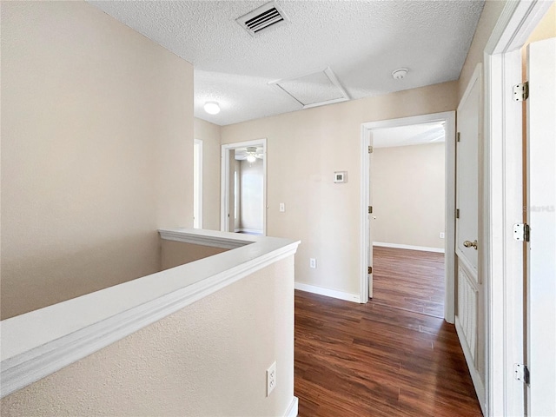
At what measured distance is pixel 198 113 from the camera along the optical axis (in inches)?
126

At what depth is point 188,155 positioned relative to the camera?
2.10 meters

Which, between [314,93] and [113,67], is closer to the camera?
[113,67]

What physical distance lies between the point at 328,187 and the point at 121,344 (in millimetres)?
2658

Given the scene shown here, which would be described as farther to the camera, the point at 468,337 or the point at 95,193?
the point at 468,337

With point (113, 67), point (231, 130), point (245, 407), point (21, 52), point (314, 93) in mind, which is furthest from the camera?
point (231, 130)

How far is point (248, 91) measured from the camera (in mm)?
2592

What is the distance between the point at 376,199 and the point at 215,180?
3.97m

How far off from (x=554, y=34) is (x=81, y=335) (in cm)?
208

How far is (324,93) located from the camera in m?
2.63

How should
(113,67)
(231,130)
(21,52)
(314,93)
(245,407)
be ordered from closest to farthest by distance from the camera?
(245,407) < (21,52) < (113,67) < (314,93) < (231,130)

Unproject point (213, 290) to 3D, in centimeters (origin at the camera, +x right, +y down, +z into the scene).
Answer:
(-22, 27, 81)

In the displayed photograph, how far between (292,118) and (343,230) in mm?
1584

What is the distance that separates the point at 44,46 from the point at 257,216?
6925mm

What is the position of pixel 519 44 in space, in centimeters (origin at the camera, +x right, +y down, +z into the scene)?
(115, -78, 115)

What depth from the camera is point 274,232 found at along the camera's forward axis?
11.1 feet

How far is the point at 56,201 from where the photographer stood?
1323 mm

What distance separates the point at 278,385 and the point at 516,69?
1.97 m

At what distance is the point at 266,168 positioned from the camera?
3379 millimetres

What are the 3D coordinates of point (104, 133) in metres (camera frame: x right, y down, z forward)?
(-1.09, -0.47, 1.52)

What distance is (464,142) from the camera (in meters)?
1.91

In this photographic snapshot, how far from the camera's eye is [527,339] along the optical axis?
46.5 inches

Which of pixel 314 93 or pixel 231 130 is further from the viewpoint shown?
pixel 231 130
